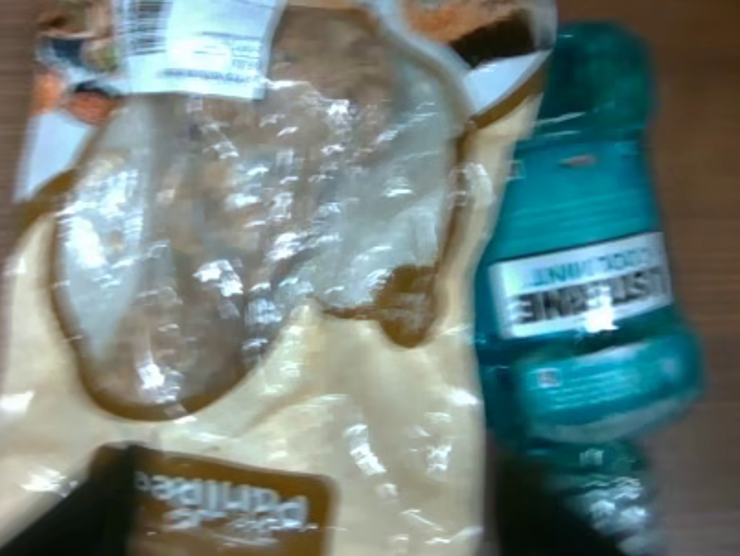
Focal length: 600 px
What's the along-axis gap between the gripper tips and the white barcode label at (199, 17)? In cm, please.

Estimated 12.6 cm.

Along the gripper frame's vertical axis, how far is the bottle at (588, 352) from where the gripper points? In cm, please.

For the arm to point straight at the bottle at (588, 352), its up/down shift in gripper coordinates is 3.1 cm down.

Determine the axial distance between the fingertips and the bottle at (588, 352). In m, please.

About 0.079 m.

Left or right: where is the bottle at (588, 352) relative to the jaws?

The bottle at (588, 352)? right.

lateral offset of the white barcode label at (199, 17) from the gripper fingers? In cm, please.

3.7 cm to the left to line up with the white barcode label at (199, 17).

